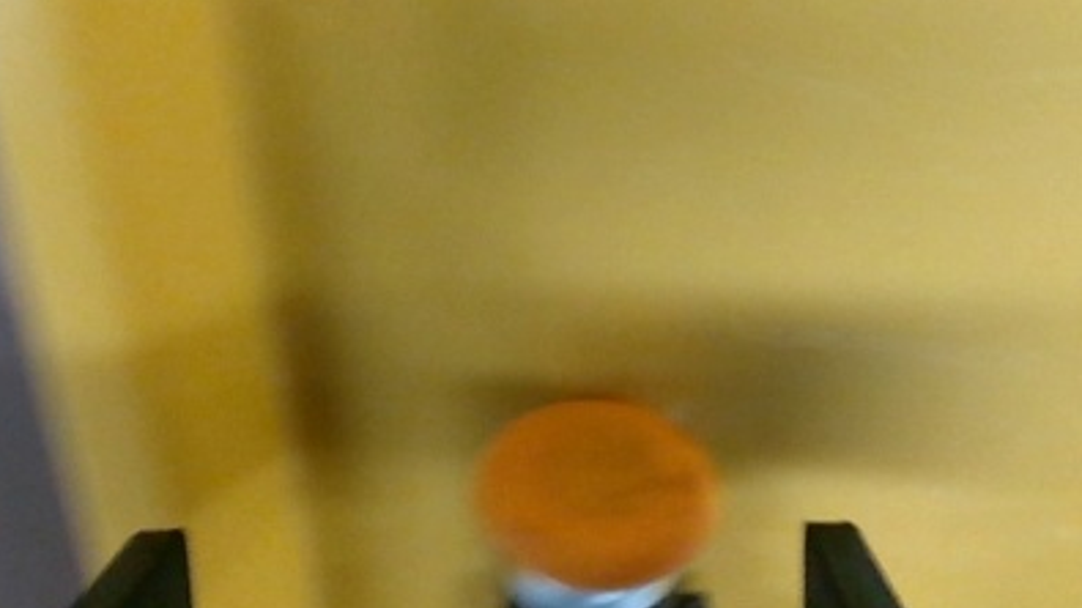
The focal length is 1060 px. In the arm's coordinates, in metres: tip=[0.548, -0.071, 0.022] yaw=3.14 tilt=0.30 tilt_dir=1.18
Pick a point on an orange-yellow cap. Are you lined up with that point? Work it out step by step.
Orange-yellow cap: at (595, 491)
Going straight down, the gripper lands at: (497, 546)
Error right in the image ≈ 0.015 m
Error up in the image ≈ 0.006 m
Image right, in the arm's axes = (cos(yaw), sin(yaw)) = (cos(3.14), sin(3.14)) = (-1.000, 0.002)
Image up, in the arm's axes = (-sin(yaw), cos(yaw)) = (-0.002, -1.000)
Move = error right × image right + error up × image up = 0.015 × (-1.000, 0.002) + 0.006 × (-0.002, -1.000) = (-0.015, -0.006) m
New position = tip + move = (0.548, -0.071) + (-0.015, -0.006) = (0.533, -0.077) m
Distance to move = √((-0.015)² + (-0.006)²) = 0.016 m
Lined up (within 0.02 m)? 0.016 < 0.02, so yes
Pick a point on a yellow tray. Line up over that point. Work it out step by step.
Yellow tray: at (929, 108)
Going straight down, the gripper lands at: (497, 546)
Error right in the image ≈ 0.063 m
Error up in the image ≈ 0.065 m
Image right, in the arm's axes = (cos(yaw), sin(yaw)) = (cos(3.14), sin(3.14)) = (-1.000, 0.002)
Image up, in the arm's axes = (-sin(yaw), cos(yaw)) = (-0.002, -1.000)
Move = error right × image right + error up × image up = 0.063 × (-1.000, 0.002) + 0.065 × (-0.002, -1.000) = (-0.063, -0.065) m
New position = tip + move = (0.548, -0.071) + (-0.063, -0.065) = (0.485, -0.136) m
Distance to move = √((-0.063)² + (-0.065)²) = 0.091 m
Lined up already (within 0.02 m)? 0.091 ≥ 0.02, so no
